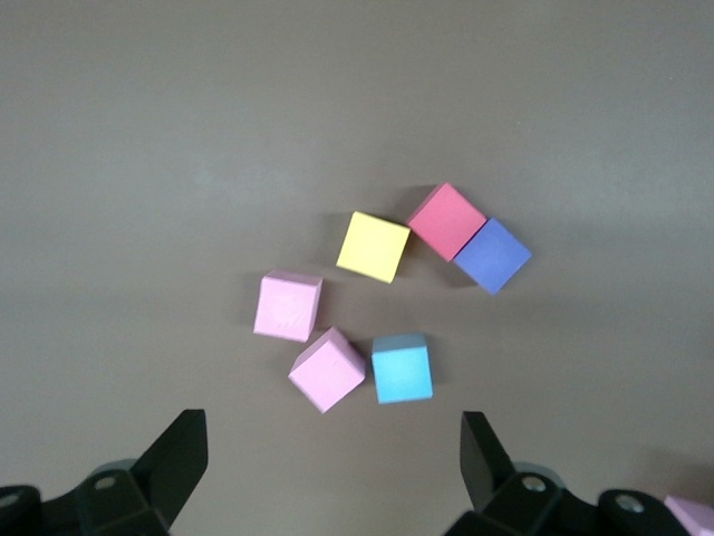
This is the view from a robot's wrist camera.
Which way should the wrist camera pan, right or left, to push the blue block near column 494, row 256 out of the image soonest? Return JSON. -> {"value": "left"}
Sweeping your eyes left to right across the picture, which one do you see second, the yellow block near column 373, row 246 or the blue block near column 494, row 256? Return JSON. -> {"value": "the blue block"}
In the camera view, is neither 'the gripper is left of the pink block near column 444, row 220' nor 'the pink block near column 444, row 220 is right of the gripper' false? Return JSON. -> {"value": "yes"}
